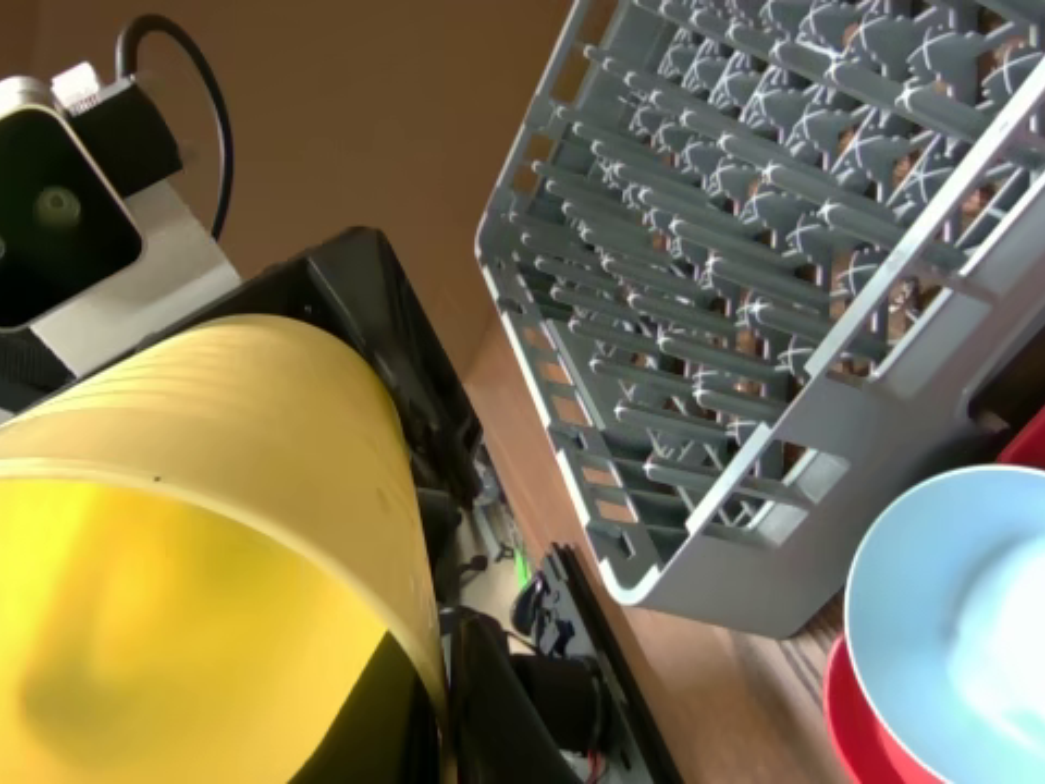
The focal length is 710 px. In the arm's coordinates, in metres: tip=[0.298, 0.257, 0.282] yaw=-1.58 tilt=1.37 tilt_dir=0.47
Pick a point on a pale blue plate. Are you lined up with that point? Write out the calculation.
Pale blue plate: pixel (982, 519)
Spot straight below the gripper: (436, 649)
Error right in the picture ≈ -0.062 m (measured parallel to the ground, though from here the point appears right of the landing spot)
Error up in the picture ≈ 0.099 m
Picture right, in the arm's axes = (cos(yaw), sin(yaw)) = (cos(-1.58), sin(-1.58)) = (-0.009, -1.000)
Picture up, in the arm's axes = (-sin(yaw), cos(yaw)) = (1.000, -0.009)
Move = error right × picture right + error up × picture up = -0.062 × (-0.009, -1.000) + 0.099 × (1.000, -0.009) = (0.100, 0.061) m
Goal = tip + move = (0.298, 0.257) + (0.100, 0.061) = (0.398, 0.318) m
Length of the move = √(0.100² + 0.061²) = 0.117 m
Lined up (within 0.02 m)? 0.117 ≥ 0.02, so no
